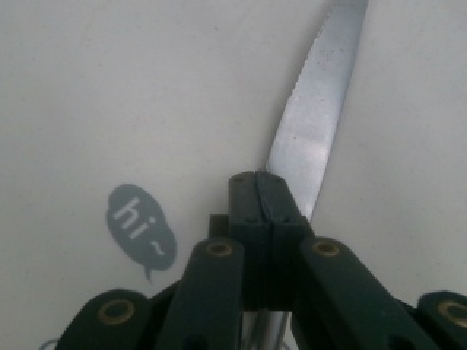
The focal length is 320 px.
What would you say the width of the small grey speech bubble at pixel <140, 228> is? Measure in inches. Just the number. 0.7
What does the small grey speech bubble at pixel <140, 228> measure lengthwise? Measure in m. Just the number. 0.033
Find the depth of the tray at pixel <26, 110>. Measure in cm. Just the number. 11.2
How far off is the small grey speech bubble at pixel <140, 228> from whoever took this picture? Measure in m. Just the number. 0.111
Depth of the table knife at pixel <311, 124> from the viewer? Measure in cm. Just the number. 10.2
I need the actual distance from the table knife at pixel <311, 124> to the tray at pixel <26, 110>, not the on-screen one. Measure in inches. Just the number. 3.9
